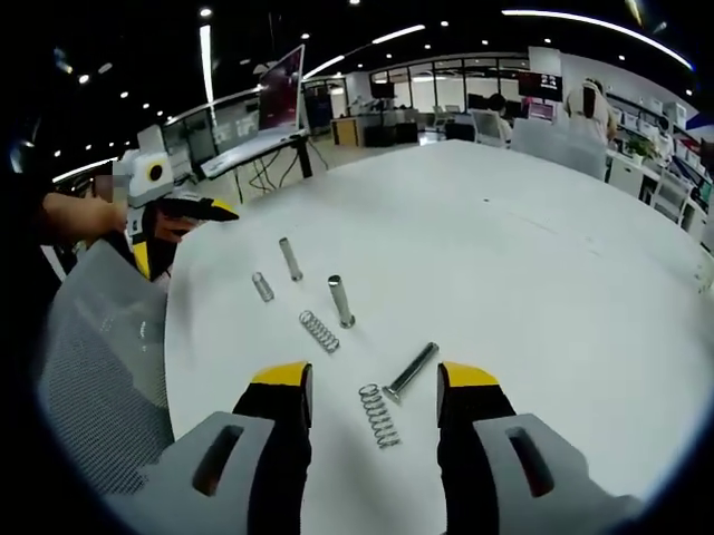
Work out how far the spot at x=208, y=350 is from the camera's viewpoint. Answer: It's about 0.216 m away.
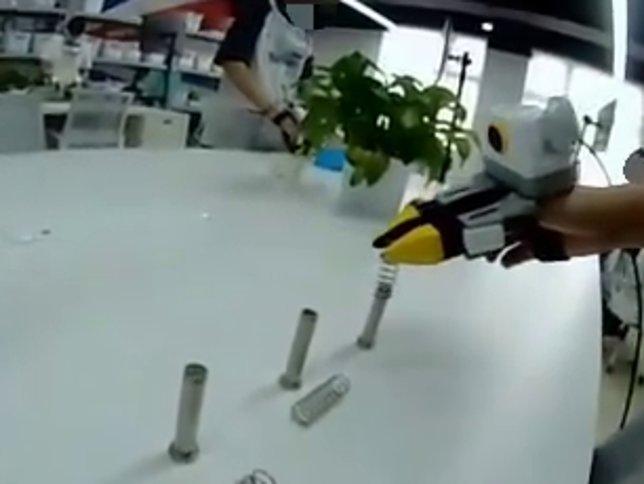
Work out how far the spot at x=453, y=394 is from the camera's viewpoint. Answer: It's about 0.343 m away.
